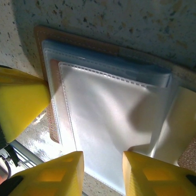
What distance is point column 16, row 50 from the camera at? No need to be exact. ~13cm.
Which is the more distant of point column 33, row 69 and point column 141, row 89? Point column 33, row 69.
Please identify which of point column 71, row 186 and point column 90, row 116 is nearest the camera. Point column 71, row 186.
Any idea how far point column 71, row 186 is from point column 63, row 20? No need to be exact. ~8cm.
